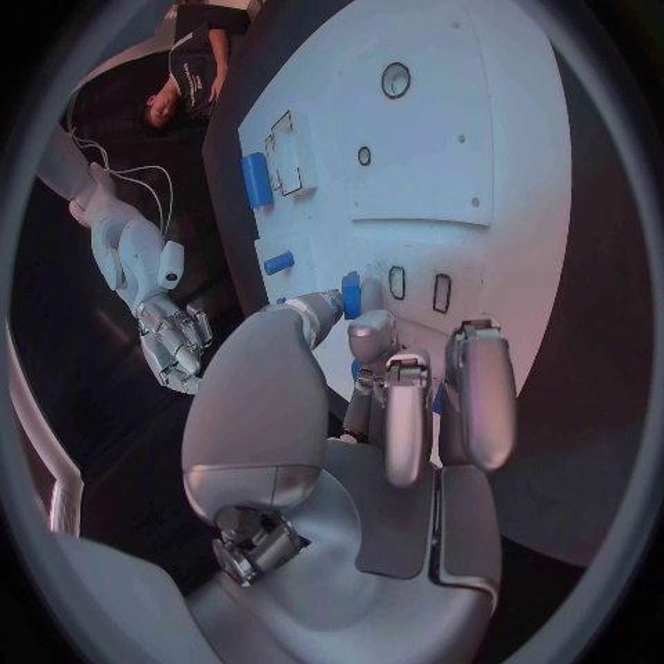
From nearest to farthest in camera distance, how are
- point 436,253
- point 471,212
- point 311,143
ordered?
1. point 471,212
2. point 436,253
3. point 311,143

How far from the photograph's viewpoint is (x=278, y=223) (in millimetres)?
240

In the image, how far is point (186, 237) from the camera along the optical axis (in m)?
0.690

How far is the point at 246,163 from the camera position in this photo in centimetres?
18.5

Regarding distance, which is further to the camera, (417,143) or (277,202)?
(277,202)

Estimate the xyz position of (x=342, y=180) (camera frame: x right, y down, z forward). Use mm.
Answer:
(6, -106, 143)

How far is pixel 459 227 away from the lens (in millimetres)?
95

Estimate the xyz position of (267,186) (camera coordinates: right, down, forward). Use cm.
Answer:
(-9.0, -15.5, 21.0)

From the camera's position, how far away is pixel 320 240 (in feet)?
0.638

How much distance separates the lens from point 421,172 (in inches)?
3.69

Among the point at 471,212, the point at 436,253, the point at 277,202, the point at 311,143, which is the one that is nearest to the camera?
the point at 471,212

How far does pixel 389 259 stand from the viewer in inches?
5.55

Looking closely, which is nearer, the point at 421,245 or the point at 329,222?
the point at 421,245

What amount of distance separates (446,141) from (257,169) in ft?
0.710

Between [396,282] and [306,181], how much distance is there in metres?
0.116

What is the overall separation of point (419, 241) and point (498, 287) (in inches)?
2.33

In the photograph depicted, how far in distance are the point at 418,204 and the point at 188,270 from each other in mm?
1105

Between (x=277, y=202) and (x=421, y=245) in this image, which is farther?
(x=277, y=202)

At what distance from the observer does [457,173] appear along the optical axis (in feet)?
0.259

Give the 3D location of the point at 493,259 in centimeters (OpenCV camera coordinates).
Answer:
(9.6, -3.5, 8.6)

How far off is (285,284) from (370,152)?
19.6 centimetres

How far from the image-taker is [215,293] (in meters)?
0.925

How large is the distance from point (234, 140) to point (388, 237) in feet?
1.091
